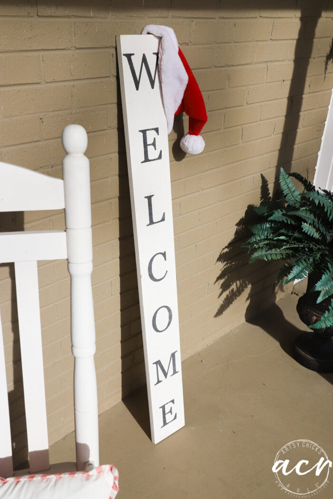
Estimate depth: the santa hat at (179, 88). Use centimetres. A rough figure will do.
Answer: 174 centimetres
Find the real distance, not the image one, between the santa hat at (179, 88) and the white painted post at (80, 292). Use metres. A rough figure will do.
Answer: 0.68 metres
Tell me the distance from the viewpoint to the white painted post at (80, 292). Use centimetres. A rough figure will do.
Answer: 136 centimetres
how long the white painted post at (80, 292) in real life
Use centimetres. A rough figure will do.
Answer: 71 centimetres
